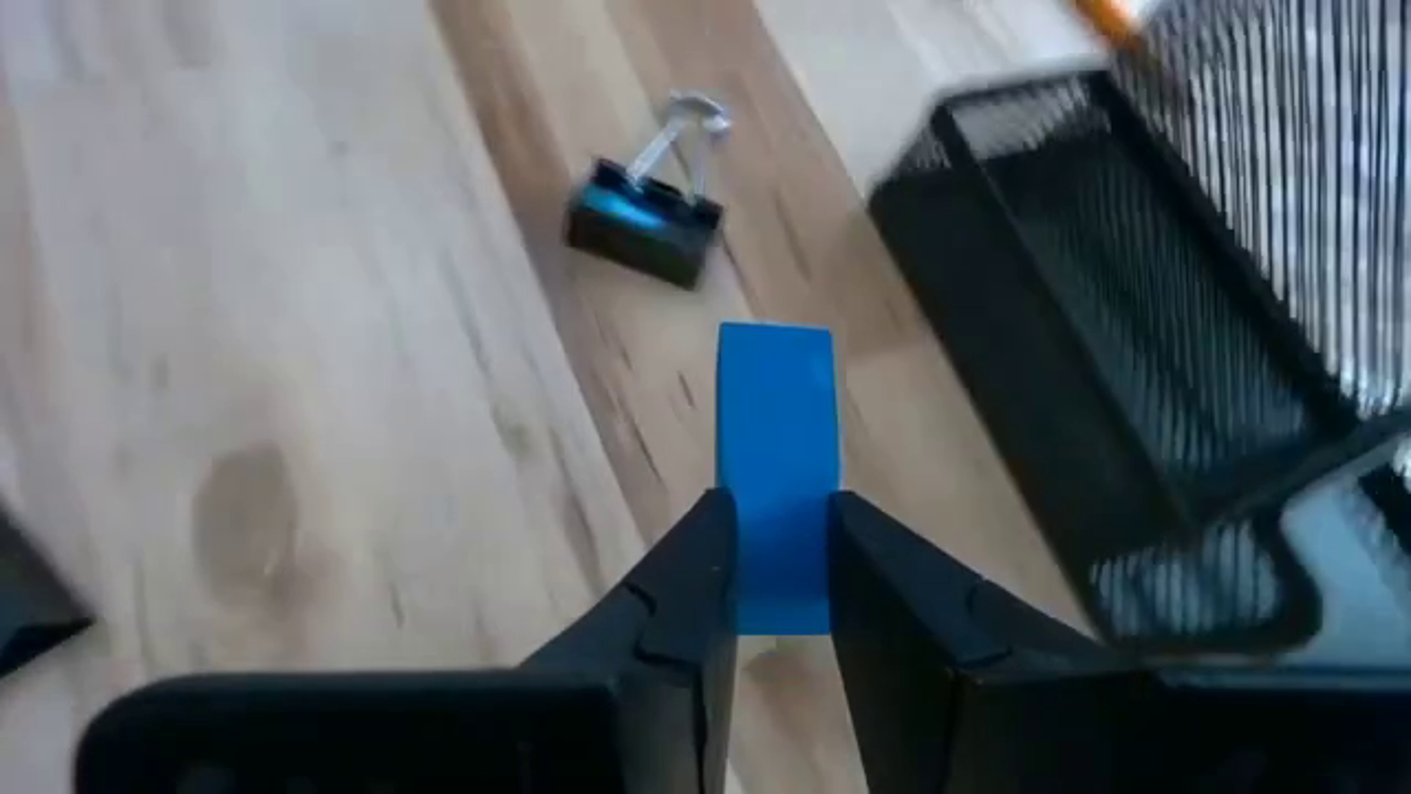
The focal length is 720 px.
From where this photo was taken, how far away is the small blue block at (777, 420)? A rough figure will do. Approximately 11 cm.
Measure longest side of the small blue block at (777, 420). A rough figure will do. It's about 5 cm long.
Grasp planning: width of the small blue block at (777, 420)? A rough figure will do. Looks like 2 cm.
